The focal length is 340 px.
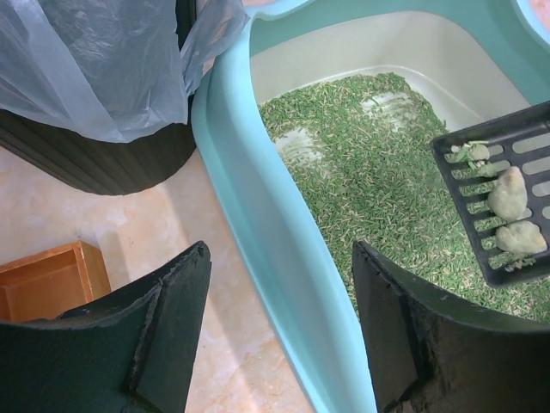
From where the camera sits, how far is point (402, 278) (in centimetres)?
10.0

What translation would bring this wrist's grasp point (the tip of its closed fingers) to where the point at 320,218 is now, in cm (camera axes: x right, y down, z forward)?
(4.3, -0.7, 20.5)

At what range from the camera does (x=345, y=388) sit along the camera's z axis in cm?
20.5

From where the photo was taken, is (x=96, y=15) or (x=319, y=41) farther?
(x=319, y=41)

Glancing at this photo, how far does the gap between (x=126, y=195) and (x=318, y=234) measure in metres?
0.241

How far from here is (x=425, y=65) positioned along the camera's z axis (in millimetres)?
411

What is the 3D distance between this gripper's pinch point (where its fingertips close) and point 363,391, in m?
0.113

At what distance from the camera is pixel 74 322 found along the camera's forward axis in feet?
0.211

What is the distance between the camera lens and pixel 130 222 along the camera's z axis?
345 mm

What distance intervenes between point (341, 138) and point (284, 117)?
0.072 m

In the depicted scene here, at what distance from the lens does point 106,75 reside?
0.135m

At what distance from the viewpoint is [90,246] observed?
30.8cm

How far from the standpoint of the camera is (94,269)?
297mm

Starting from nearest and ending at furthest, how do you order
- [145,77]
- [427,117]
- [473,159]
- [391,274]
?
[391,274], [145,77], [473,159], [427,117]

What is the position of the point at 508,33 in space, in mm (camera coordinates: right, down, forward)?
(213, -161, 308)

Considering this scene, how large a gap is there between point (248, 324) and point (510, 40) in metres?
0.366

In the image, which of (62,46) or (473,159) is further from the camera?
(473,159)

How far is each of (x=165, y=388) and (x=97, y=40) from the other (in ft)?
0.404

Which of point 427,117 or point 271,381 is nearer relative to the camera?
point 271,381

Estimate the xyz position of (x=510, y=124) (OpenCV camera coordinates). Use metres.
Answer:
(0.147, -0.052, 0.210)

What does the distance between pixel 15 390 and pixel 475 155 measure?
9.21 inches

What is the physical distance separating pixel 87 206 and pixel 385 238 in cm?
30.8

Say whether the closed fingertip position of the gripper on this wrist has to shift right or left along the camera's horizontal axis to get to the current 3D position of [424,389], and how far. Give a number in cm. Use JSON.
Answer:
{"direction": "right", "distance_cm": 3.2}

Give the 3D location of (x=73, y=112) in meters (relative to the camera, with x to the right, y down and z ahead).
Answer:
(-0.088, -0.040, 0.142)

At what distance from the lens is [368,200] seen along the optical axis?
360mm

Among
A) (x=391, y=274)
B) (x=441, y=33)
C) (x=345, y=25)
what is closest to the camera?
(x=391, y=274)

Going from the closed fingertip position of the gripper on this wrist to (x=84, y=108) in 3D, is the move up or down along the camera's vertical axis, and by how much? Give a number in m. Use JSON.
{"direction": "up", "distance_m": 0.061}
